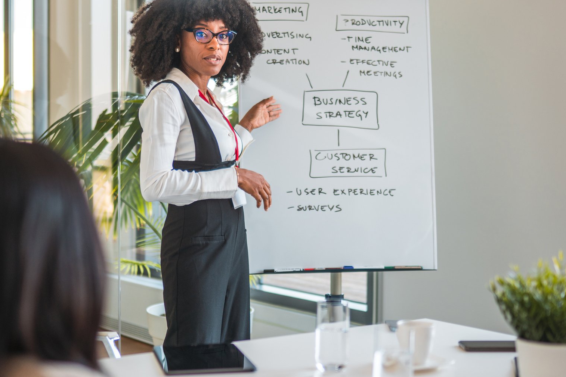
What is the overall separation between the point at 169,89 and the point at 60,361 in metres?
1.64

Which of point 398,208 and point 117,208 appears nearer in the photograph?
point 398,208

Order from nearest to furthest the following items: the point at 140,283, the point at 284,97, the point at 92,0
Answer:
the point at 284,97 < the point at 92,0 < the point at 140,283

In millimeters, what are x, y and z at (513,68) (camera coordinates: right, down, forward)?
(911, -476, 3050)

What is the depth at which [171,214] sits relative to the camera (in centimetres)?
242

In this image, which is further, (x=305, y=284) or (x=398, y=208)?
(x=305, y=284)

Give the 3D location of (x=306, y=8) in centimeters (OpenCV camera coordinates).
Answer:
(9, -68, 292)

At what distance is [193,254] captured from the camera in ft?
7.70

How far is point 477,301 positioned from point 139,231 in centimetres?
166

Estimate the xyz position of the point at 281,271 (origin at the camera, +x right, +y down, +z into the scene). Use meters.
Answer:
(-0.01, 0.30, 2.84)

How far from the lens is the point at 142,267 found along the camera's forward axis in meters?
4.00

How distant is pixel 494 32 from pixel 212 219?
1.49 metres

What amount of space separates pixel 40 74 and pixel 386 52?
59.1 inches

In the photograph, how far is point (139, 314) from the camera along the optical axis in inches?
168

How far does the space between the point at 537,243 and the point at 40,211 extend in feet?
8.17

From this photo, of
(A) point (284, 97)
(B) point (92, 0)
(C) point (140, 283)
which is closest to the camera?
(A) point (284, 97)

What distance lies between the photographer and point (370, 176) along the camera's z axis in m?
2.89

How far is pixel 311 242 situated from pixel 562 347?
5.34 feet

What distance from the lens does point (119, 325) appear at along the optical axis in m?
3.54

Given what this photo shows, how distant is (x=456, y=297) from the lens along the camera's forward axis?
10.7ft

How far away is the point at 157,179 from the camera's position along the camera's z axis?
2330mm

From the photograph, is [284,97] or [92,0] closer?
[284,97]

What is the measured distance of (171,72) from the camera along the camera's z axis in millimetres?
2524
